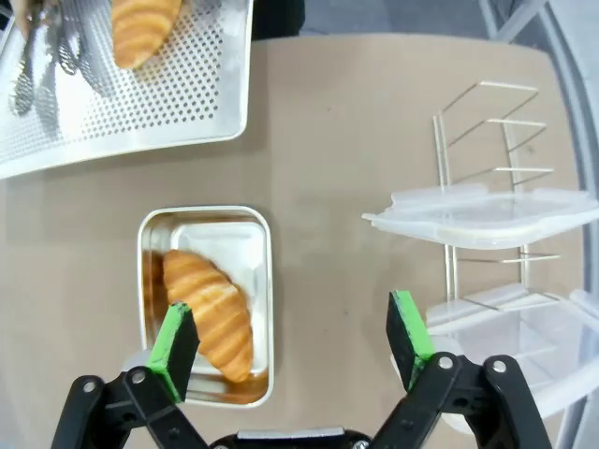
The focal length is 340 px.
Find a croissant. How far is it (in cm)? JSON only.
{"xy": [211, 309], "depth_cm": 30.3}
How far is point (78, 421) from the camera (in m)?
0.07
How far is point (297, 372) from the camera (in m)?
0.34
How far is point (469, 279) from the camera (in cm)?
32.4
